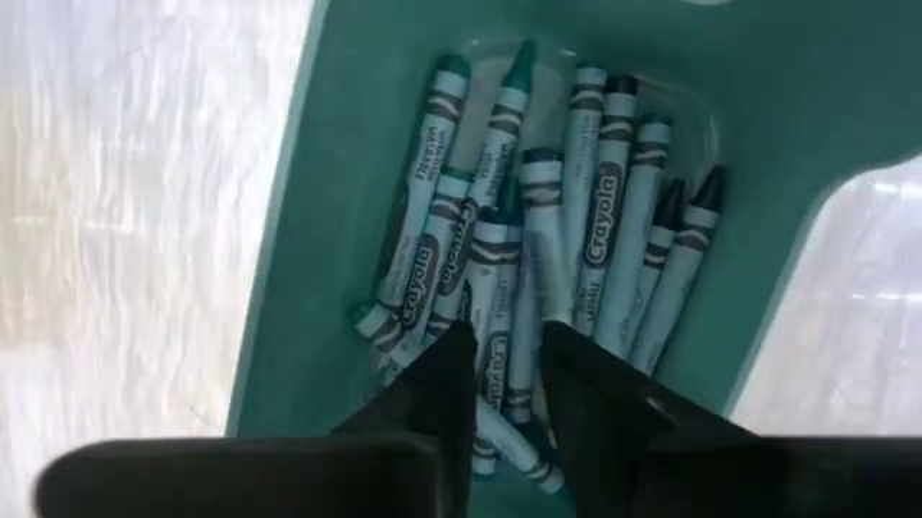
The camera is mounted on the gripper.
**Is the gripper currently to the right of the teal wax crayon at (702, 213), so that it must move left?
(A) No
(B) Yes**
(A)

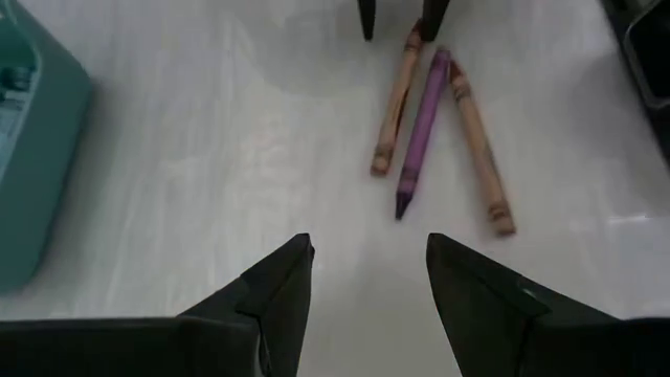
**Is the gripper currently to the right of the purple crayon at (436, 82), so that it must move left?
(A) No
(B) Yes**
(A)

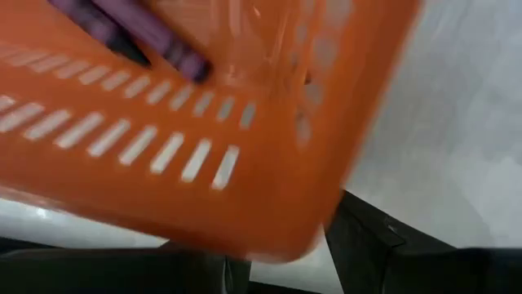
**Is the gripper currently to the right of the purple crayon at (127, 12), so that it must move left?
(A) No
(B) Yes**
(B)

